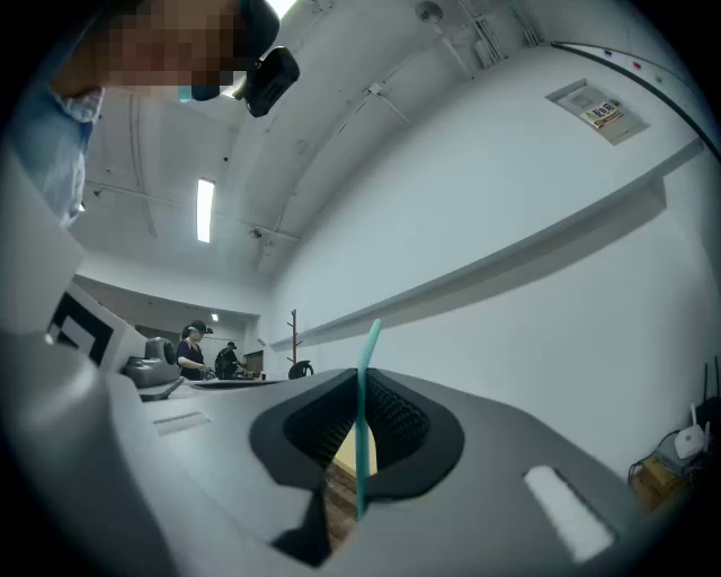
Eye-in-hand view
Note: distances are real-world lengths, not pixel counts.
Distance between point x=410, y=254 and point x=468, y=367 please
Roughly 0.698 m.
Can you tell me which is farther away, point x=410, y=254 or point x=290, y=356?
Point x=290, y=356 is the farther one.
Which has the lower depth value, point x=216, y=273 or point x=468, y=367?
Point x=468, y=367, by the look of it.
